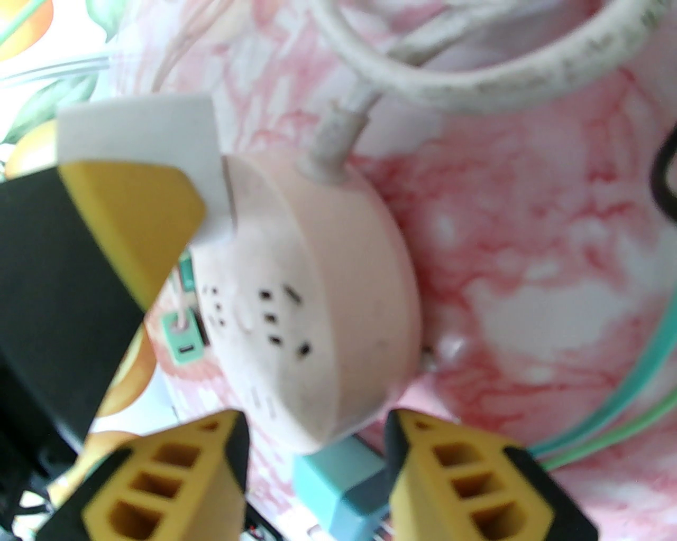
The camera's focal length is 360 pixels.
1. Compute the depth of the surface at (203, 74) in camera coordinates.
6.6 in or so.
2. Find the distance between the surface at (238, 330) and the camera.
Maybe 4.3 in.
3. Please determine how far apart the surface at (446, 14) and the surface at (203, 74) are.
Just about 5.9 in.
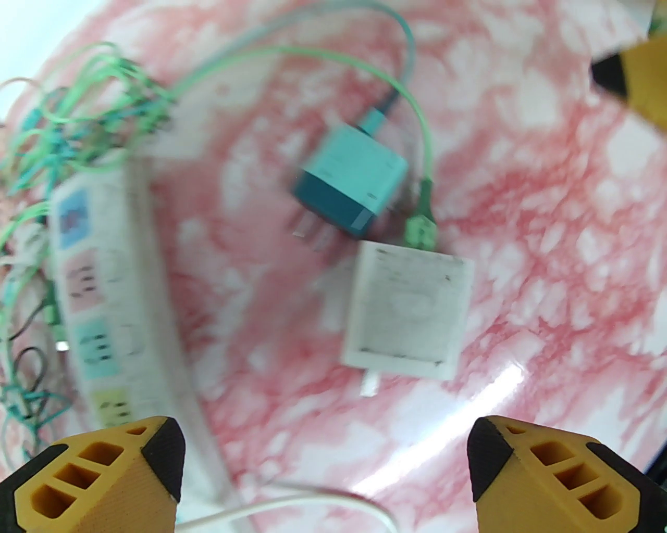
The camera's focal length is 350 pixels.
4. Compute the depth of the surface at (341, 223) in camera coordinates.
6.3 in or so.
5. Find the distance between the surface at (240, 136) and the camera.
Maybe 7.7 in.
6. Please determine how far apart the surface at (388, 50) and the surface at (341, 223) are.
Just about 4.9 in.
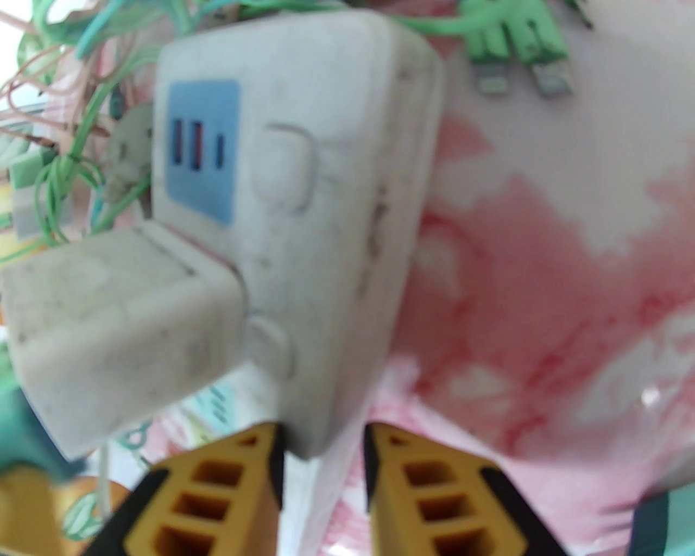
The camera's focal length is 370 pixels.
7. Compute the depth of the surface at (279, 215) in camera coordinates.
2.7 in or so.
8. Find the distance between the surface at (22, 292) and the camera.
Maybe 2.4 in.
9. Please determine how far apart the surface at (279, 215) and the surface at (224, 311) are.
Just about 1.0 in.
